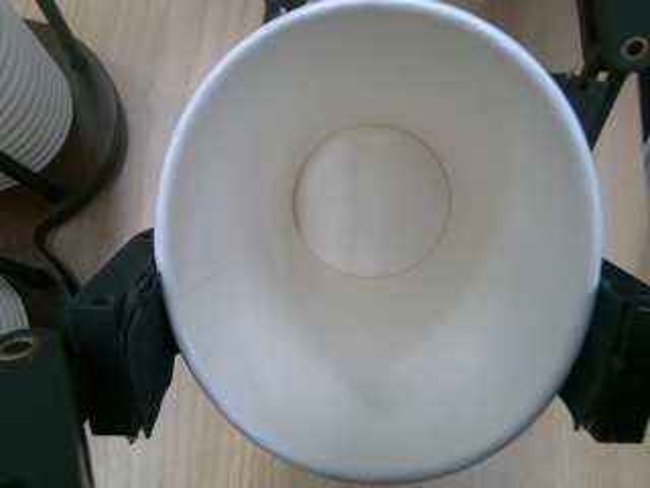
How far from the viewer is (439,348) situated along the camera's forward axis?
0.297 feet

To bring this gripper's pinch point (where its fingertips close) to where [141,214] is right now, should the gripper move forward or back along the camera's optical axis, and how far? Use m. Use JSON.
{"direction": "forward", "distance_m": 0.086}

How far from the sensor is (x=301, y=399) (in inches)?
3.22

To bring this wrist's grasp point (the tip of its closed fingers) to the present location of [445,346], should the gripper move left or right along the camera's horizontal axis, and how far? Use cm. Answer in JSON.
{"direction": "right", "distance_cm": 2.1}

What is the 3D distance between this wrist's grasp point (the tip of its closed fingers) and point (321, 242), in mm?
9

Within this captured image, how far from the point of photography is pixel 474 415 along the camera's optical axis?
0.08 meters

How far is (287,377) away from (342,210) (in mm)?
45

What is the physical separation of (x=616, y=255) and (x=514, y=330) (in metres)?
0.18

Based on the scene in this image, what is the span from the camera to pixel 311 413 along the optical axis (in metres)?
0.08

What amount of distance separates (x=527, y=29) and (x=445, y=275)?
0.21 m

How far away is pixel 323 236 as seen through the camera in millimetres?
114

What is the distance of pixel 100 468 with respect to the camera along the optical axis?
0.17 metres

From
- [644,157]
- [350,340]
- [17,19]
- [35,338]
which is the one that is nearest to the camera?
[35,338]

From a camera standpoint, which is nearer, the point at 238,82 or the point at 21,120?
the point at 238,82

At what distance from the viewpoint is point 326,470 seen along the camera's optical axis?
0.07 metres

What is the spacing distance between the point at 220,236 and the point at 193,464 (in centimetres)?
13.5

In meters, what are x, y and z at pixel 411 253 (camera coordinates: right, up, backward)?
(0.022, -0.002, -0.114)

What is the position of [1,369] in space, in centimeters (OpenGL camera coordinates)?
(-4.5, -1.7, -5.8)

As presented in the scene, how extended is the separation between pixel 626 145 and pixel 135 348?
26.0 cm

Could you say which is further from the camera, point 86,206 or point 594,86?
point 86,206

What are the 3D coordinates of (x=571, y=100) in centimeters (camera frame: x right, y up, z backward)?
(5.8, 3.4, -10.6)

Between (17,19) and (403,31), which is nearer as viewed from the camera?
(403,31)

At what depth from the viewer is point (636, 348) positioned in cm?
6.7

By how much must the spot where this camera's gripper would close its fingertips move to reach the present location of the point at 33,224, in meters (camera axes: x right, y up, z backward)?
(-0.129, 0.016, -0.068)

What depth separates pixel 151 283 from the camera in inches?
2.89

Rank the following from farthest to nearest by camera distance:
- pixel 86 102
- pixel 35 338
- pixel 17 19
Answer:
pixel 86 102 > pixel 17 19 > pixel 35 338

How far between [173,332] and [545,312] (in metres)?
0.07
